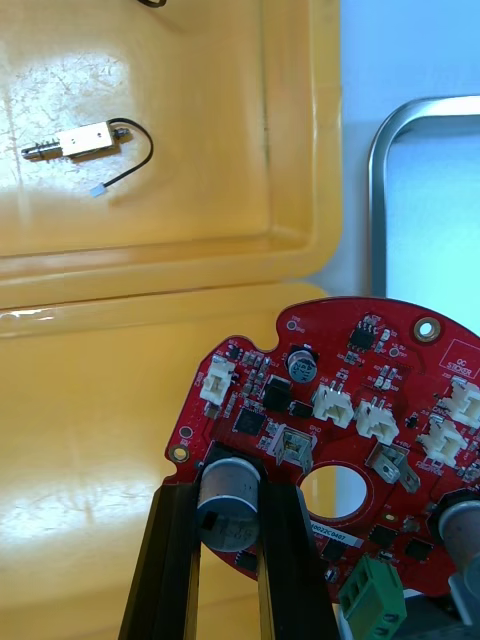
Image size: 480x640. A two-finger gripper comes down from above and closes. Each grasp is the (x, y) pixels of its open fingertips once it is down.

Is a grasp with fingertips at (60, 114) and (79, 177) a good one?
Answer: Yes

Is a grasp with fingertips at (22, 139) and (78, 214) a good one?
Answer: No

